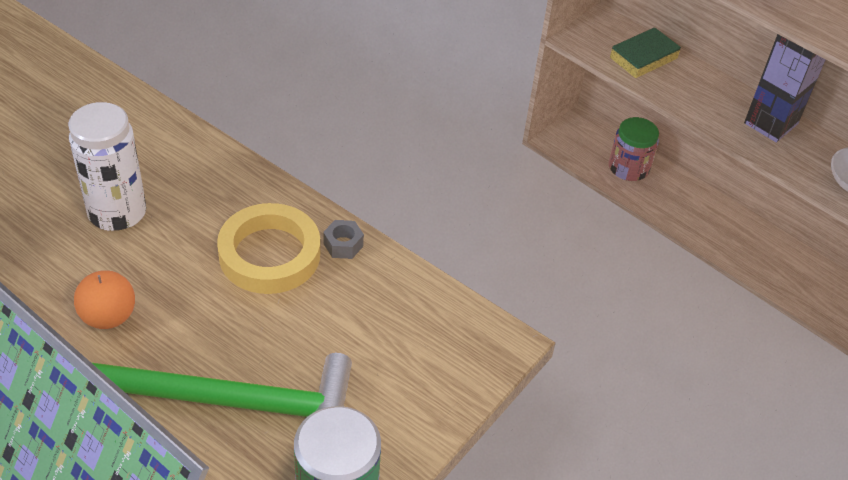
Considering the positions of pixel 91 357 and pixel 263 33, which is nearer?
pixel 91 357

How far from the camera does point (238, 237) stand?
1212 millimetres

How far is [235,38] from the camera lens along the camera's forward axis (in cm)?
253.4

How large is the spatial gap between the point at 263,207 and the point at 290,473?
32.2 cm

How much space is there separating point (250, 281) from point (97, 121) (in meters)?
0.23

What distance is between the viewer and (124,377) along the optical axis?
3.498 feet

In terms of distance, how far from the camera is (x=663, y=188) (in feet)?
7.49

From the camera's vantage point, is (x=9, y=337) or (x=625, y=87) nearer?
(x=9, y=337)

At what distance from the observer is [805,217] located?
7.107ft

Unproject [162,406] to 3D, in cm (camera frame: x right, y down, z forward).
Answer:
(-25.4, 16.2, 107.6)

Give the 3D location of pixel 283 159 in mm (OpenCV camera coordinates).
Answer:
(-290, -166, 2284)

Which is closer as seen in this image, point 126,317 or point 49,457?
point 49,457

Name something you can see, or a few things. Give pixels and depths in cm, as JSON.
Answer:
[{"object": "hammer", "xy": [236, 389], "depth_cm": 106.4}, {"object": "jar", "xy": [107, 166], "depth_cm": 114.2}]

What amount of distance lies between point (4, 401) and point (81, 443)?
0.316 feet

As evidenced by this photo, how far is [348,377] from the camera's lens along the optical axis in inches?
43.04

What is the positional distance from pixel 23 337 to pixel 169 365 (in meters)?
0.19

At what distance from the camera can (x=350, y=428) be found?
94.5 centimetres

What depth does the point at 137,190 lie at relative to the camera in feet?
3.93
